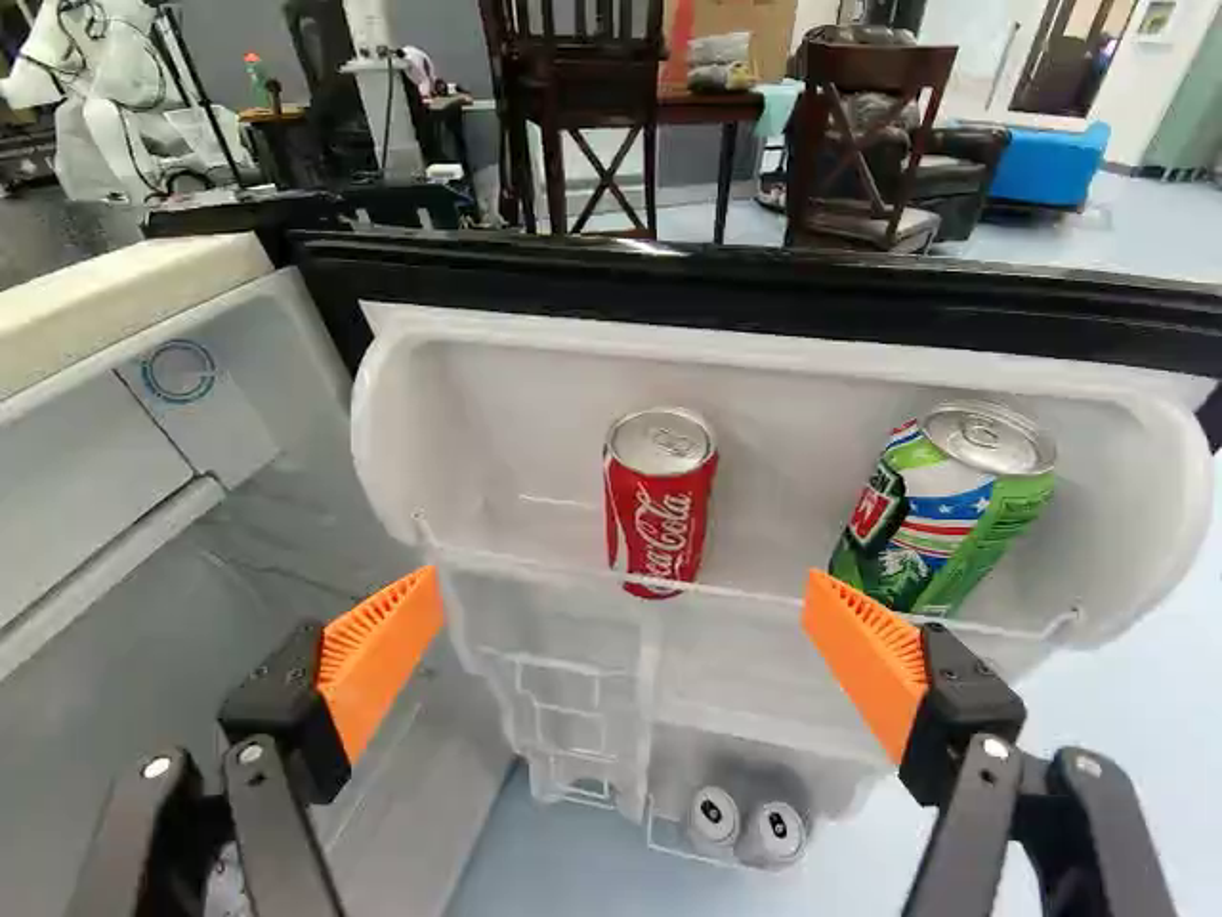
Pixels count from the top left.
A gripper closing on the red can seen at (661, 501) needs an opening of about 0.05 m.
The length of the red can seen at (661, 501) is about 0.09 m.
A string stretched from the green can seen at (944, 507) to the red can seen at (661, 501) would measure 0.12 m.
